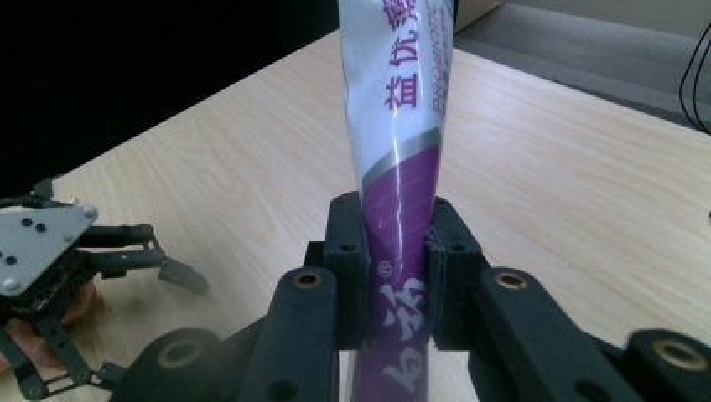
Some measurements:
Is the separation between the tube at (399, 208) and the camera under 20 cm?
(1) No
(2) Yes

2

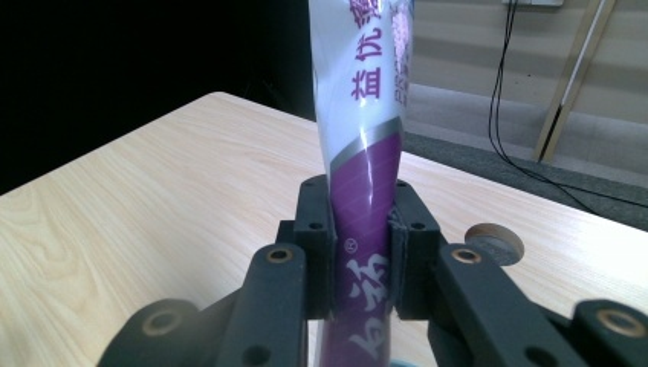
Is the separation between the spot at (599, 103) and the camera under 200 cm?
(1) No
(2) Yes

2

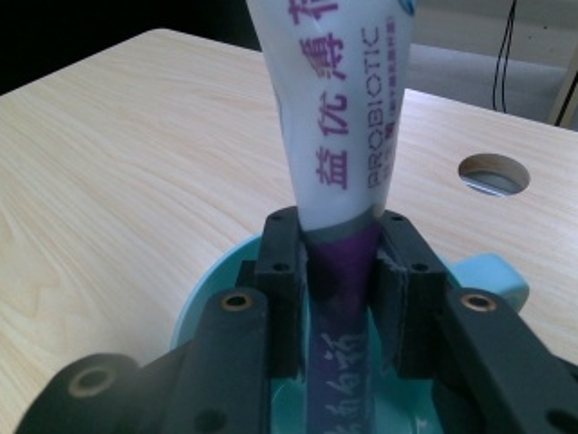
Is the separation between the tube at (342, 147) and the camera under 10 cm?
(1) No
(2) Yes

2

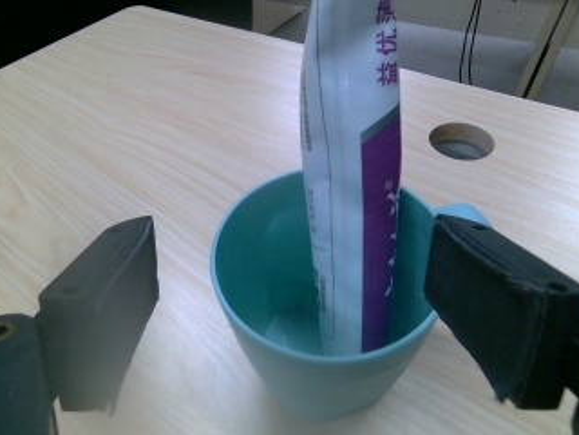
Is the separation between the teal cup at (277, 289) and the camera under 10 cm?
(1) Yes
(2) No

2

